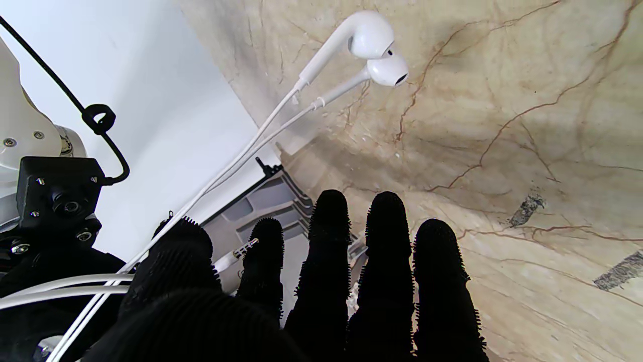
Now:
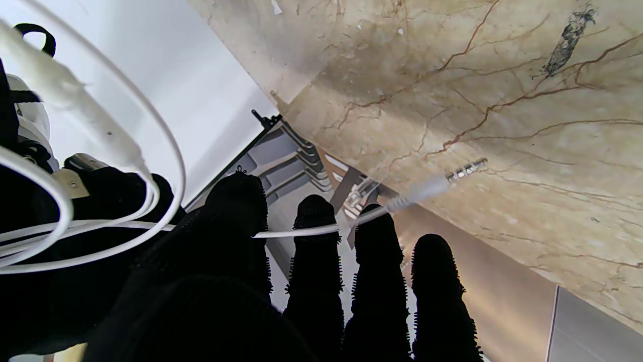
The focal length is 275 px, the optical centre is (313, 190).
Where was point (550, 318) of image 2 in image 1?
out of view
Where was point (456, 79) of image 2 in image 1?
[440, 201]
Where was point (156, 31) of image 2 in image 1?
[177, 71]
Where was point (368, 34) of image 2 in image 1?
[370, 146]
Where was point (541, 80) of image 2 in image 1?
[506, 227]
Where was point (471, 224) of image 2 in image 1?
hidden
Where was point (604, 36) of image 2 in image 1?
[551, 218]
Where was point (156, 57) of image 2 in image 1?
[172, 93]
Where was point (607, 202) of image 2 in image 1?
[562, 327]
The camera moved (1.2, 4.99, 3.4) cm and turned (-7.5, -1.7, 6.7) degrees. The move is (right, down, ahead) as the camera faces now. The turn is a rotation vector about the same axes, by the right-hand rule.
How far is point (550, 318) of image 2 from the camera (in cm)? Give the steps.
In image 1: out of view, so can't triangulate
Estimated depth ≈ 36.1 cm
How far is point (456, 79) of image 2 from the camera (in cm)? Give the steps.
In image 1: (440, 201)
Lens distortion: small
Corrected for the turn = (440, 201) rotated by (7.5, 1.7, -6.7) degrees = (449, 149)
Disparity in y = 149 − 79 = 70 px
Pixels from centre = 149 − 190 = -41 px
Depth = (focal length × move down − pixels from centre × move ahead) ÷ disparity = (275 × 4.99 − (-41) × 3.4) ÷ 70 = (1372.25 − (-139.4)) ÷ 70 = 1511.65 ÷ 70 = 21.6 cm
